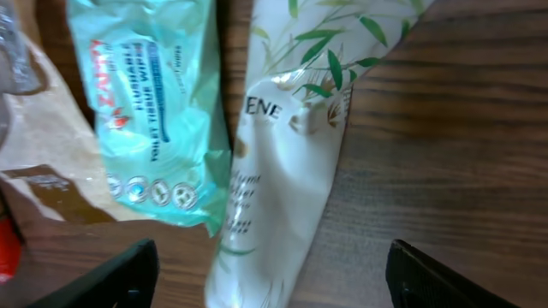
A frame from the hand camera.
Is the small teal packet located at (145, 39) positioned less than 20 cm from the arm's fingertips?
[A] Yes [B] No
[A]
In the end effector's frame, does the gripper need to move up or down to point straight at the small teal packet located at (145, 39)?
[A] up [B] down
[A]
